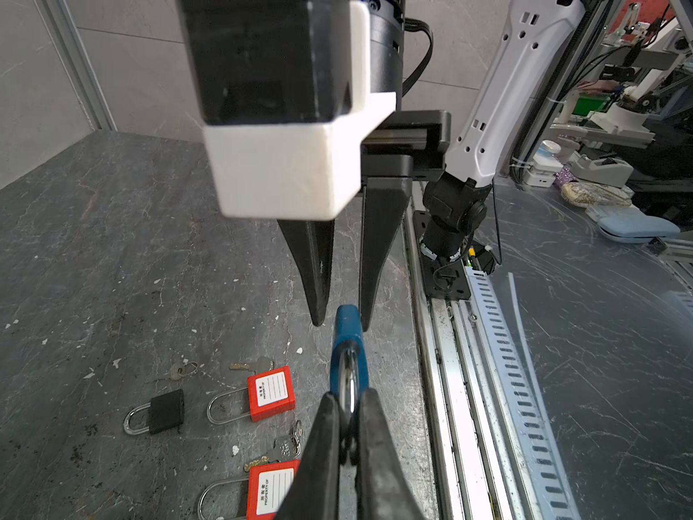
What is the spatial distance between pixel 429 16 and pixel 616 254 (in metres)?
0.57

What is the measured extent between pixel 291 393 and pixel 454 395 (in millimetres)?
191

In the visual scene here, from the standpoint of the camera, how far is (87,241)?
449 mm

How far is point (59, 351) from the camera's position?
338mm

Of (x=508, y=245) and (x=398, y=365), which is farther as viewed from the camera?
(x=508, y=245)

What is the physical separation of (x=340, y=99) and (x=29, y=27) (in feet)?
2.74

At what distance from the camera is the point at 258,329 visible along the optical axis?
0.38 m

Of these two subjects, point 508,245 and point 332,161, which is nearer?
point 332,161

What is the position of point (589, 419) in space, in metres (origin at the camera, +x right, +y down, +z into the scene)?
(0.286, 0.174, 0.347)

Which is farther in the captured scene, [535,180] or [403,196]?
[535,180]

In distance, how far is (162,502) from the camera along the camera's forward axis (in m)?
0.27

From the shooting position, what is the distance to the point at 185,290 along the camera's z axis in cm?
40.9

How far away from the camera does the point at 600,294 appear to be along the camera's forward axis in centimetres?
48.6

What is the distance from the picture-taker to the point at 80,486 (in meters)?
0.27

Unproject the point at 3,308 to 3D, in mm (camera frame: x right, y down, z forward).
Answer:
(-418, 55, 364)

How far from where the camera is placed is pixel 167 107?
27.28 inches

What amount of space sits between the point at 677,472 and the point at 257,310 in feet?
1.66

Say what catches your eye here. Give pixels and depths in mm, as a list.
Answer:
- shackle (347, 387): 93 mm
